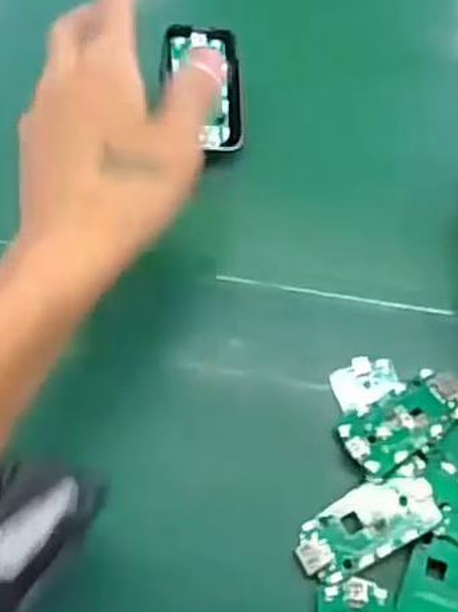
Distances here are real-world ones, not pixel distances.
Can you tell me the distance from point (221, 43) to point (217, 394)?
19.8 centimetres

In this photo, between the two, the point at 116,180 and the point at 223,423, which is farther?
the point at 223,423

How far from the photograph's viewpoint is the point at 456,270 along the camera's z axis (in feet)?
2.52

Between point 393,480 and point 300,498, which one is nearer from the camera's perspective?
point 393,480

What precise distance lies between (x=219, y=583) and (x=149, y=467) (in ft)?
0.23

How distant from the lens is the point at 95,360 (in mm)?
421

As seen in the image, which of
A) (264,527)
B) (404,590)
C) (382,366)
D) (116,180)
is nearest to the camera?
(116,180)

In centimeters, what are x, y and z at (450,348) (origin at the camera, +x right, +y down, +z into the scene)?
(12.4, 2.4, 43.7)

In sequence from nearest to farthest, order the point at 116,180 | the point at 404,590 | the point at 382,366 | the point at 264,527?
the point at 116,180, the point at 404,590, the point at 382,366, the point at 264,527

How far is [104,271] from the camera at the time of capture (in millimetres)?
307

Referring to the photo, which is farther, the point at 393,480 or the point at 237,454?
the point at 237,454

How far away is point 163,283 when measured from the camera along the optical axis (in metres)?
0.43

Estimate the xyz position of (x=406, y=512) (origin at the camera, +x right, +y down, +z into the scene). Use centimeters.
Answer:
(7.9, 9.1, 35.3)

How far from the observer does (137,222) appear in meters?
0.31

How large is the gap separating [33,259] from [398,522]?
19.4cm

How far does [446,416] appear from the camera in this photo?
0.37 m

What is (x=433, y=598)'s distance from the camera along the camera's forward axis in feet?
1.12

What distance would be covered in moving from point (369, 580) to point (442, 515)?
43 millimetres

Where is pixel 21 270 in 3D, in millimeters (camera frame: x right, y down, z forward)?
(-76, -14, 293)

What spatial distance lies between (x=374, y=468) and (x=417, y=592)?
0.177 ft

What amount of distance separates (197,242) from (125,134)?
0.13m

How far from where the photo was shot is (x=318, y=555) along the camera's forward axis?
35.4 centimetres

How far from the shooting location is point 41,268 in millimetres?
295
